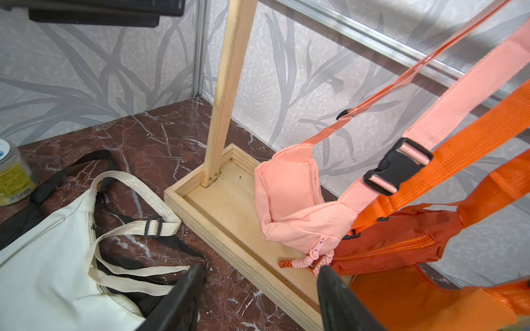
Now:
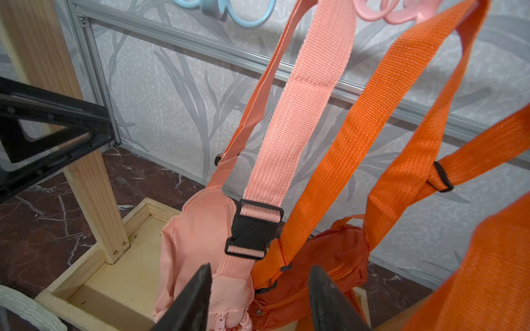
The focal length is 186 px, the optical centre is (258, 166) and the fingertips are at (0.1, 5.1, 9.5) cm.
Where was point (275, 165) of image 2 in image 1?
[444, 114]
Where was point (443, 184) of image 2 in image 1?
out of view
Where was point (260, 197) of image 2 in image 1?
[419, 139]
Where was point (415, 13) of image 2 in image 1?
out of view
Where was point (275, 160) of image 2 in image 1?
[446, 111]
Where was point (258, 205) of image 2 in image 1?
[414, 145]
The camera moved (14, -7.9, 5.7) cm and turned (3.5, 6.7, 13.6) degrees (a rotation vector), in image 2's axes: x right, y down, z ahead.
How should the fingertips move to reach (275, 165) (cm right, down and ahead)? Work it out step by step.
Same point in image 1: (444, 114)
Lens distortion: small
Corrected for the turn = (444, 114) rotated by (-3.5, -6.7, -13.6) degrees = (388, 95)
Parallax in x = 388 − 275 = 113 px
Pixels from centre = 388 − 258 = 130 px
Depth = (focal length × move right − pixels from centre × move ahead) / parallax = (186 × 14 − 130 × 5.7) / 113 = (2604 − 741) / 113 = 1863 / 113 = 16.5 cm
Right of the camera = (x − centre x) × depth / focal length = (275 − 258) × 16.5 / 186 = 1.5 cm
Down from the camera = (y − centre y) × depth / focal length = (165 − 166) × 16.5 / 186 = -0.1 cm
Offset = (right, down, depth) − fingertips = (1.5, -0.1, 16.5) − (0.1, 5.1, 9.5) = (1.4, -5.2, 7.0) cm
Between the fingers? no
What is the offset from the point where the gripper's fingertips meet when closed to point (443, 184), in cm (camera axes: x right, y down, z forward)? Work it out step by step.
Same point in image 1: out of view, so can't triangulate
Depth ≈ 18.3 cm
Right of the camera ≈ 18.2 cm
Down from the camera ≈ 1.6 cm
Offset = (right, down, depth) − fingertips = (18.2, 1.6, 18.3) − (0.1, 5.1, 9.5) = (18.1, -3.5, 8.8) cm
Between the fingers? no
